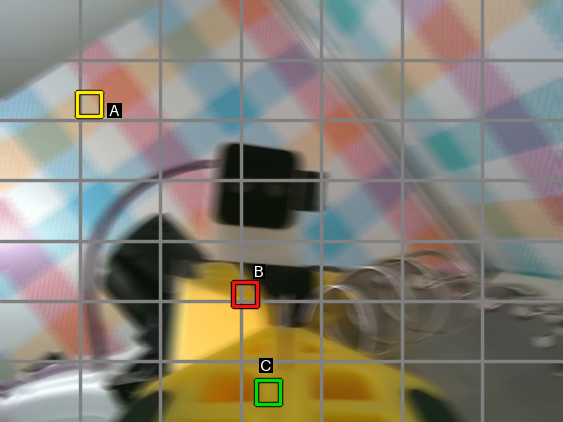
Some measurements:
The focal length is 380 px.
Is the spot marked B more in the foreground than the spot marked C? No.
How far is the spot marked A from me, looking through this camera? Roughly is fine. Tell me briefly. Maybe 31 inches.
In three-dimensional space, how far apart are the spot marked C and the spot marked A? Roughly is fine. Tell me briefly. About 34 inches, straight-line.
